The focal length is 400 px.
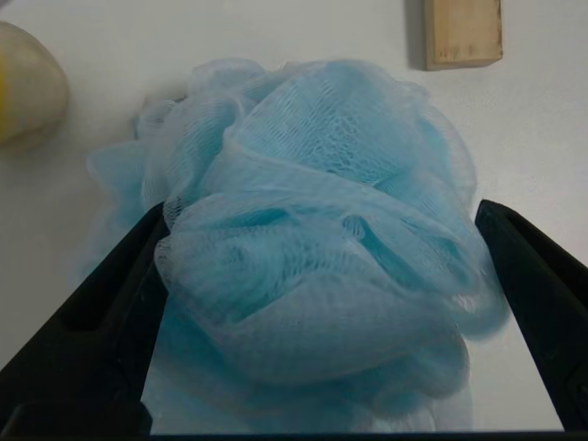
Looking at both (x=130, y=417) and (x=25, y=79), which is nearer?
(x=130, y=417)

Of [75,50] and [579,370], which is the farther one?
[75,50]

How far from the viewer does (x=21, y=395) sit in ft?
0.205

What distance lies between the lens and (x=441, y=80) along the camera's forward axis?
0.194 meters

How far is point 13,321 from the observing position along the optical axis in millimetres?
208

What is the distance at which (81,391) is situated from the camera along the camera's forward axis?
0.063 m

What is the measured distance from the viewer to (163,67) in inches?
7.81

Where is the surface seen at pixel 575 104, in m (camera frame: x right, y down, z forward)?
(0.140, -0.058, 0.192)

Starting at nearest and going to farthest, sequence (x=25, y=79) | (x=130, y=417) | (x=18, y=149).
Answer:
(x=130, y=417) → (x=25, y=79) → (x=18, y=149)

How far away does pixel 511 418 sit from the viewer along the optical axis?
0.670ft

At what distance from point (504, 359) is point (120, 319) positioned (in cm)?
19.8

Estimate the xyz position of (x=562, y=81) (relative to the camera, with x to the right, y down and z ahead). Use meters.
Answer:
(0.133, -0.069, 0.192)

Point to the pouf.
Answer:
(314,257)

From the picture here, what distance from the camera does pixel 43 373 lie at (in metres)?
0.066

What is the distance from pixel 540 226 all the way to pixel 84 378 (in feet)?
0.681

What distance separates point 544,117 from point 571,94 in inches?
0.69

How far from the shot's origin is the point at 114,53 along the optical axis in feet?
0.652

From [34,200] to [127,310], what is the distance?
16.3cm
